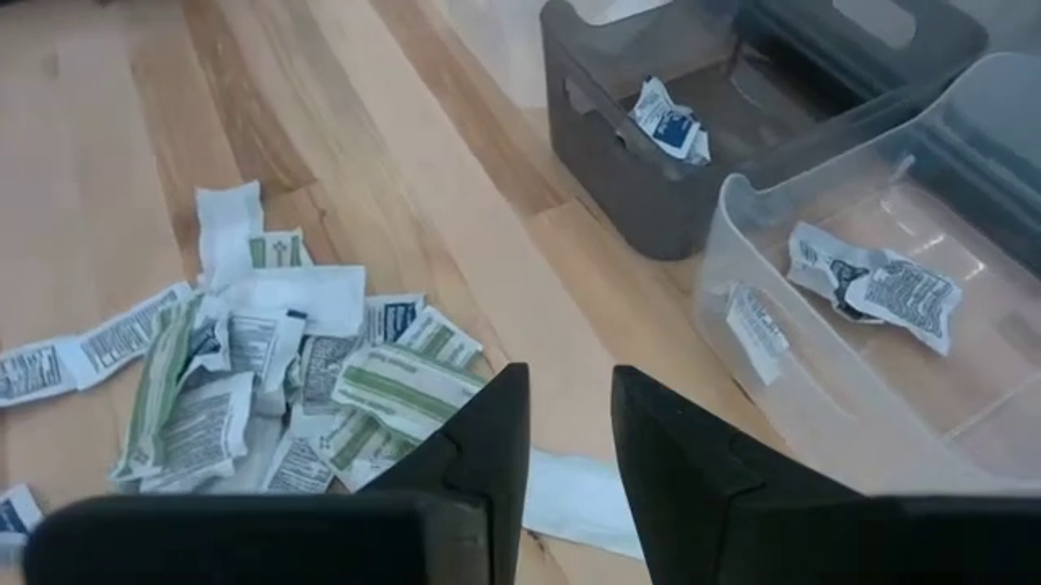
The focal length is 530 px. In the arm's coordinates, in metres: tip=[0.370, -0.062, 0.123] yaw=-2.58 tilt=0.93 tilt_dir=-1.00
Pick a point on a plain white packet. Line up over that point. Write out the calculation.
Plain white packet: at (576, 504)
Where the gripper would land: (549, 505)
Gap right in the image ≈ 0.011 m
Gap up in the image ≈ 0.000 m
Image right, in the arm's axes = (cos(yaw), sin(yaw)) = (cos(-2.58), sin(-2.58)) = (-0.846, -0.533)
Image up, in the arm's axes = (-sin(yaw), cos(yaw)) = (0.533, -0.846)
Move = gap right × image right + gap up × image up = 0.011 × (-0.846, -0.533) + 0.000 × (0.533, -0.846) = (-0.009, -0.006) m
Goal = tip + move = (0.370, -0.062) + (-0.009, -0.006) = (0.361, -0.068) m
Distance to move = √((-0.009)² + (-0.006)²) = 0.011 m
Lined up to begin with (within 0.02 m)? 0.011 < 0.02, so yes
